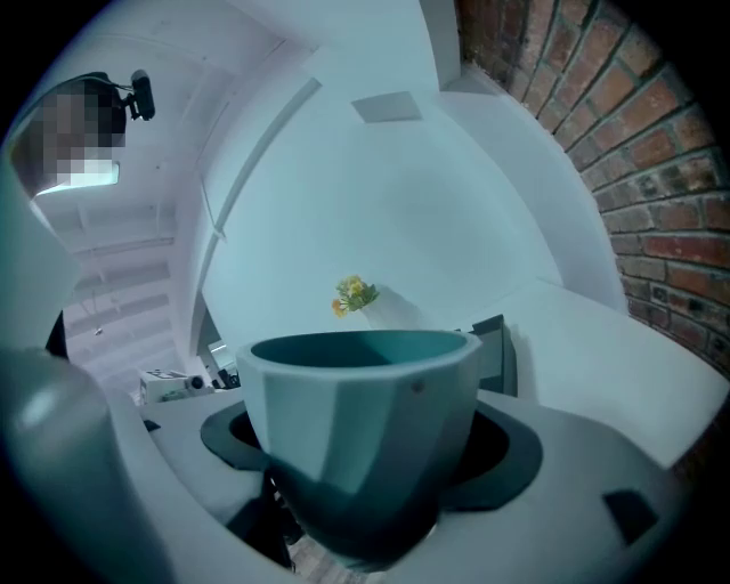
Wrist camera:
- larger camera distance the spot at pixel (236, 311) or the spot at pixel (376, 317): the spot at pixel (236, 311)
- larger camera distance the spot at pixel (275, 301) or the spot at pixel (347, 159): the spot at pixel (275, 301)
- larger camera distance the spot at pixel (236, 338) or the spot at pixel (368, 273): the spot at pixel (236, 338)
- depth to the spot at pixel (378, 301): 67.6 cm
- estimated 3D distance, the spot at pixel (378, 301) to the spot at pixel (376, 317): 6.3 cm
